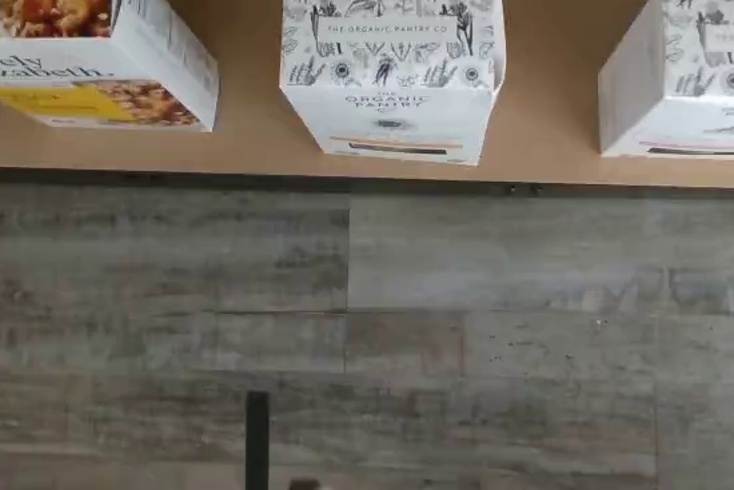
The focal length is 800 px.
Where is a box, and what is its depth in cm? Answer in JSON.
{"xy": [394, 72], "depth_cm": 43.7}
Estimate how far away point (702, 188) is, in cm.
65.8
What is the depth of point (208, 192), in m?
0.697
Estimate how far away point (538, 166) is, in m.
0.607
